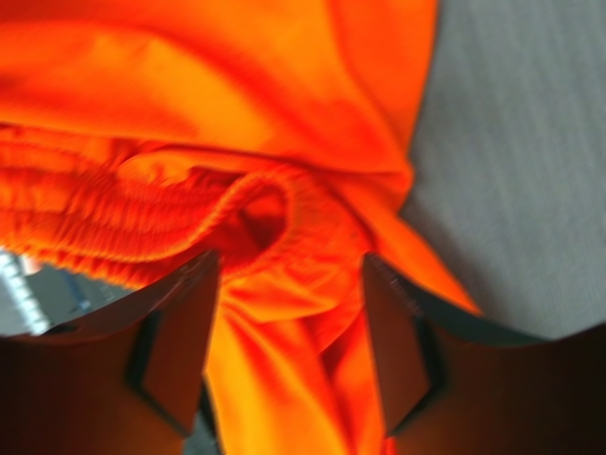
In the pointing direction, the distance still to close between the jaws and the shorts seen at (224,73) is 7.9 cm.
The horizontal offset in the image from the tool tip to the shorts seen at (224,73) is 3.0 cm left.
